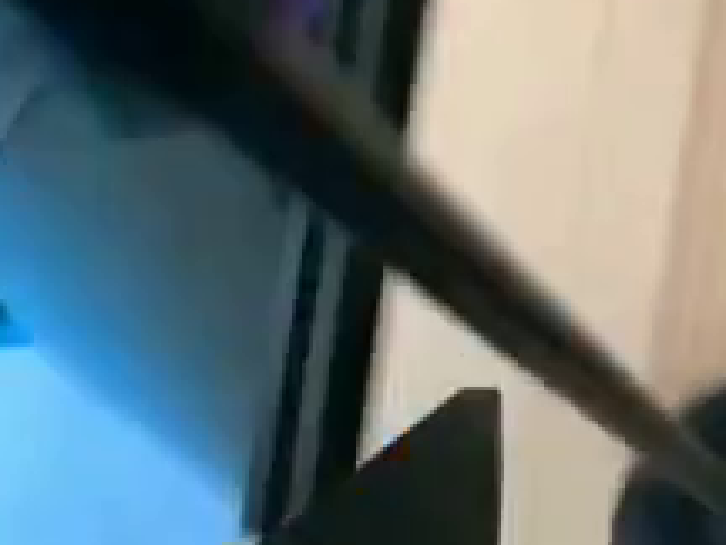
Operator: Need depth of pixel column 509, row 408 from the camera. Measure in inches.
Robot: It's roughly 9.5 inches from the lens.
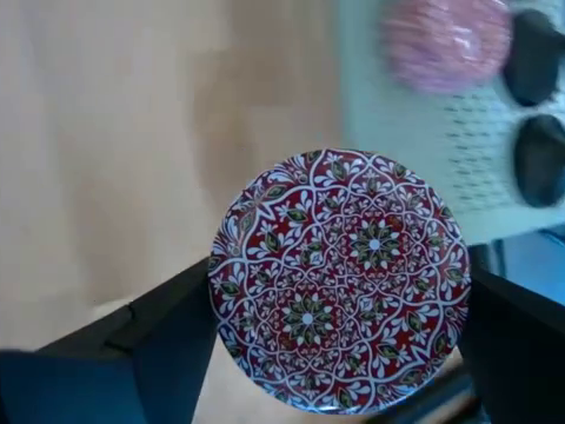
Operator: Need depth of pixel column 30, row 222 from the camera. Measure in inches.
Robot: It's roughly 10.0 inches from the lens.
